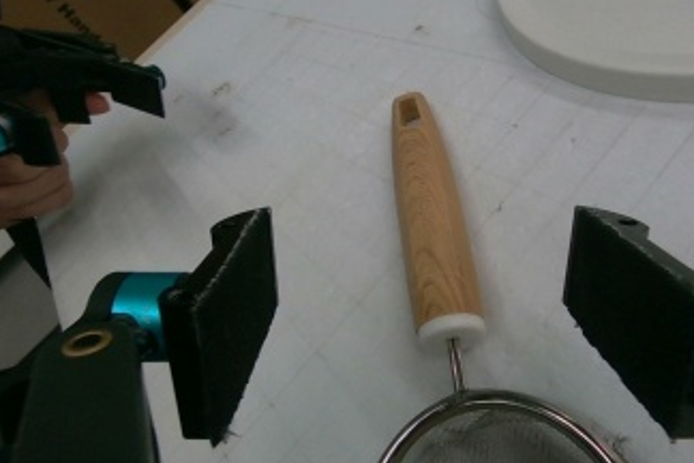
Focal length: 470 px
1. Could you tell me the width of the handle @ [444, 286]?
Around 2.1 cm, I'd say.
2. How far away does the handle @ [444, 286] sit from the point where this was shot?
The depth is 14.0 cm.
